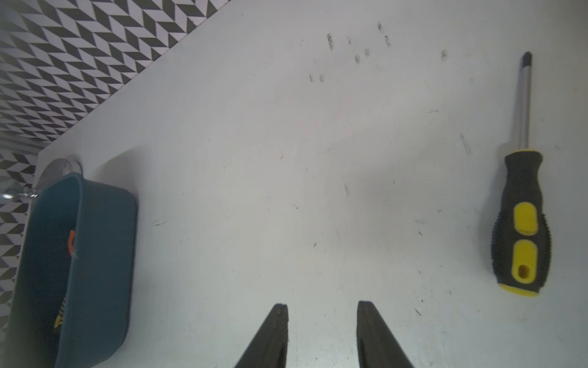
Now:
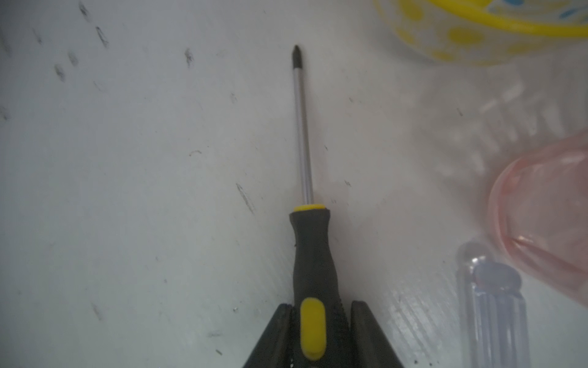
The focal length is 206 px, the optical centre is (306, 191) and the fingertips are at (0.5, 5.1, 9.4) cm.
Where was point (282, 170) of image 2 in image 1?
[500, 130]
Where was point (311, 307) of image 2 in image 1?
[524, 208]
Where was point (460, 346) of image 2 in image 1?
out of view
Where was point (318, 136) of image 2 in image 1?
[537, 112]
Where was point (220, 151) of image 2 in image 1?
[452, 112]
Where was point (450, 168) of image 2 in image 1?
out of view
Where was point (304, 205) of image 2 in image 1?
[522, 149]
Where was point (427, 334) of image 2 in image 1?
out of view
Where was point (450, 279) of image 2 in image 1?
out of view
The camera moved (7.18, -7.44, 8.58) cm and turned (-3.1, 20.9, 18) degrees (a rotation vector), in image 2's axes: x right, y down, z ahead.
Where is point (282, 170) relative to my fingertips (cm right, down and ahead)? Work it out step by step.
Same point in image 1: (500, 130)
Lens distortion: small
Corrected for the turn = (500, 130) rotated by (3.1, -20.9, -18) degrees = (372, 95)
Shift in x = 372 - 282 = 90 px
Pixels from centre = 372 - 306 = 66 px
Depth = (focal length × move right - pixels from centre × move ahead) / shift = (206 × 7.18 - 66 × 8.58) / 90 = (1479.08 - 566.28) / 90 = 912.8 / 90 = 10.1 cm
Right of the camera = (x - centre x) × depth / focal length = (282 - 306) × 10.1 / 206 = -1.2 cm
Down from the camera = (y - centre y) × depth / focal length = (170 - 191) × 10.1 / 206 = -1.0 cm
From the fingertips = (right, down, depth) - fingertips = (-1.2, -1.0, 10.1) - (0.5, 5.1, 9.4) = (-1.7, -6.1, 0.7) cm
Is that point where the fingertips would close? no
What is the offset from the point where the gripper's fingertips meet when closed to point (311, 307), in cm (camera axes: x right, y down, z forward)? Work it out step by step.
Same point in image 1: (524, 208)
Lens distortion: small
Corrected for the turn = (524, 208) rotated by (3.1, -20.9, -18) degrees = (401, 152)
Shift in y = 152 - 307 = -155 px
Pixels from centre = 152 - 191 = -39 px
Depth = (focal length × move down - pixels from centre × move ahead) / shift = (206 × (-7.44) - (-39) × 8.58) / (-155) = (-1532.64 - (-334.62)) / (-155) = -1198.02 / (-155) = 7.7 cm
Right of the camera ≈ 0.2 cm
Down from the camera ≈ 4.1 cm
From the fingertips = (right, down, depth) - fingertips = (0.2, 4.1, 7.7) - (0.5, 5.1, 9.4) = (-0.3, -1.0, -1.7) cm
Is that point where the fingertips would close? maybe
